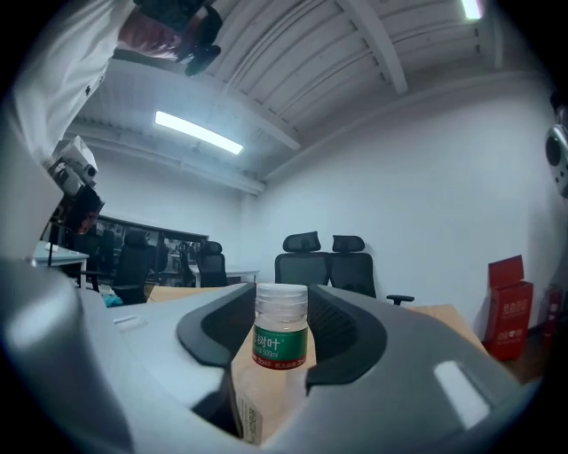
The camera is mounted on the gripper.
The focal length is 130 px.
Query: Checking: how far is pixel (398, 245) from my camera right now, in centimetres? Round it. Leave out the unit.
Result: 97
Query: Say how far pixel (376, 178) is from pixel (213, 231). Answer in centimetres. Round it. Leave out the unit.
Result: 253
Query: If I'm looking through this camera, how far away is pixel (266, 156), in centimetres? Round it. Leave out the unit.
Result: 218
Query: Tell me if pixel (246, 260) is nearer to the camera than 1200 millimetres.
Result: no
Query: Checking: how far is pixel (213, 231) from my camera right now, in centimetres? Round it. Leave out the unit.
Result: 224
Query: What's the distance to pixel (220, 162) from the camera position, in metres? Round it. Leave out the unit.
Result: 2.04
